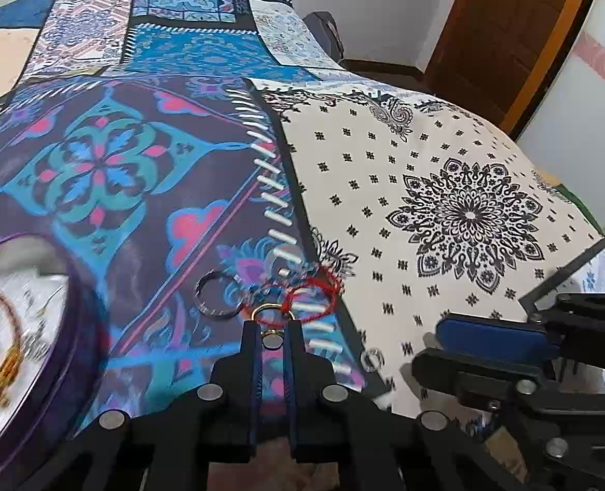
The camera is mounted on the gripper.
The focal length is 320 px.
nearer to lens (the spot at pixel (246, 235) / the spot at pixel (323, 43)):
The spot at pixel (246, 235).
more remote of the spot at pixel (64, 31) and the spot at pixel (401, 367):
The spot at pixel (64, 31).
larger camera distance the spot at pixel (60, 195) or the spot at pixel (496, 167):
The spot at pixel (496, 167).
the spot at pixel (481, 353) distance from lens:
11 cm.
